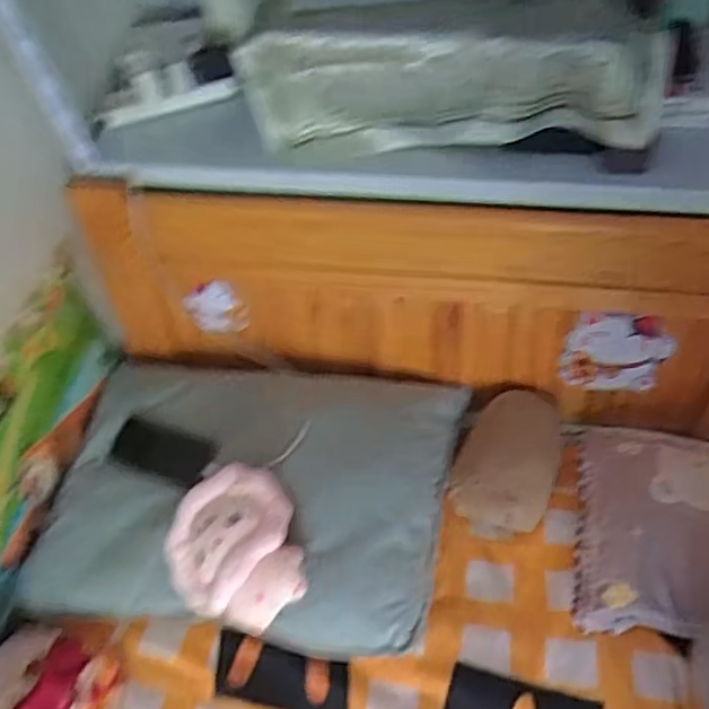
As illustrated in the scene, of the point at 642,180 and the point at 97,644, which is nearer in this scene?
the point at 642,180

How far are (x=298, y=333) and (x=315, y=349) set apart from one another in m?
0.04

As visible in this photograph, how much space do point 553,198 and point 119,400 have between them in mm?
753

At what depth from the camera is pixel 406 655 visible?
0.94m

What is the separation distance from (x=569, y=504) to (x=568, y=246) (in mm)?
393

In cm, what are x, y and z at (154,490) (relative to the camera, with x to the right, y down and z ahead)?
(-28.8, 19.6, 102.5)

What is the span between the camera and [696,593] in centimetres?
91.4

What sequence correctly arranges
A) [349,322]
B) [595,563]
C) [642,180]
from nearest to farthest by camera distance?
[642,180], [595,563], [349,322]

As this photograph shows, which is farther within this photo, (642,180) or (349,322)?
(349,322)

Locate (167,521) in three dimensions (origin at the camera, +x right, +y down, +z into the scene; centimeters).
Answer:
(-26.4, 23.5, 100.6)

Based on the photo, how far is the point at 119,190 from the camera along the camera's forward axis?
1.03 meters

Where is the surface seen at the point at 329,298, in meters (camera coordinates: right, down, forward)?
(-0.038, -0.083, 1.053)

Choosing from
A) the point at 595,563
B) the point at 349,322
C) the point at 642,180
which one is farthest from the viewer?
the point at 349,322

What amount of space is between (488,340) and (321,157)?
0.36 meters

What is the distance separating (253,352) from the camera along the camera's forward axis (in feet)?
3.95

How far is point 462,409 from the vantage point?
1163 millimetres

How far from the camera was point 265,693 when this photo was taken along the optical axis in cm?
92.5

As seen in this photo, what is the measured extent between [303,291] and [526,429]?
1.315 ft

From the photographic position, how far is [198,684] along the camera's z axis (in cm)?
94.0

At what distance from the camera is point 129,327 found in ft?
3.89

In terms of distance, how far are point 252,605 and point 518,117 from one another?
0.68m

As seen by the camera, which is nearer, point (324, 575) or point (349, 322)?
point (324, 575)

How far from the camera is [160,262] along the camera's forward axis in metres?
1.10
